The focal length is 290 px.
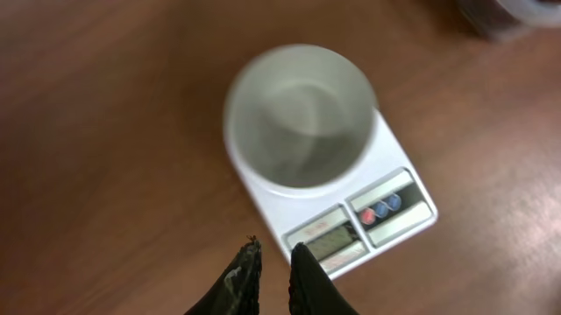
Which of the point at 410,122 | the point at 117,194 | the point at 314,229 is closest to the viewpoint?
the point at 314,229

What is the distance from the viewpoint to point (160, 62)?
1.140 feet

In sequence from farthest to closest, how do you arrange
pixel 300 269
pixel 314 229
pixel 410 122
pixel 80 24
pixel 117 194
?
pixel 80 24
pixel 117 194
pixel 410 122
pixel 314 229
pixel 300 269

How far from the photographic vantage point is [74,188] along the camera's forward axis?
339 mm

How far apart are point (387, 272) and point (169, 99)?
314mm

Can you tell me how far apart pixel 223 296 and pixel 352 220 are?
0.24m

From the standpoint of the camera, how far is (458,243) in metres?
0.29

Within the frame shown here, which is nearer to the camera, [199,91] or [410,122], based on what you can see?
[410,122]

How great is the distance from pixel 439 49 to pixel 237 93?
0.24m

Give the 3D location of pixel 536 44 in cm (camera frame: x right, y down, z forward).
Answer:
(28.0, -12.5, 30.8)

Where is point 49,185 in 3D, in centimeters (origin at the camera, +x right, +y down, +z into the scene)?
(-28.1, 3.4, 34.2)

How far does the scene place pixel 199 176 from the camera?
326 millimetres

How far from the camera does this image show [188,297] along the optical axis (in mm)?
311

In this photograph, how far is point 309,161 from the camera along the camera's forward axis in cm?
27.2

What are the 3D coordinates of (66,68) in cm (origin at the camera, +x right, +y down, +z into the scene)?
(-27.4, -11.4, 35.9)

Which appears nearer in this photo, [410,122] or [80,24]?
[410,122]

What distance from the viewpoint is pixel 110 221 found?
0.33 metres

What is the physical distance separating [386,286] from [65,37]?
49.1cm

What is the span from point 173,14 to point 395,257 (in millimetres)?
387

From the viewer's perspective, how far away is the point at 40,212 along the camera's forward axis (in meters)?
0.34

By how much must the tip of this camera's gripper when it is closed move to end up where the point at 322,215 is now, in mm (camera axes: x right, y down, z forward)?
(42, 25, 192)

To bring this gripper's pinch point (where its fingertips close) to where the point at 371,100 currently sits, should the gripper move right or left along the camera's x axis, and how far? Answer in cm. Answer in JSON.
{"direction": "right", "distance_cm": 7.4}

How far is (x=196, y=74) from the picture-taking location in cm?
34.1

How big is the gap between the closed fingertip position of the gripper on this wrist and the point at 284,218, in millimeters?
195

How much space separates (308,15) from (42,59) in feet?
1.13

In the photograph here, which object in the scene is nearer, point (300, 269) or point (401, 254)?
point (300, 269)

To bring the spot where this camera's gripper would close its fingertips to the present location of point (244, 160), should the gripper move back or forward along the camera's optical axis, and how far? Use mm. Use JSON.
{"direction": "forward", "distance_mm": 138}
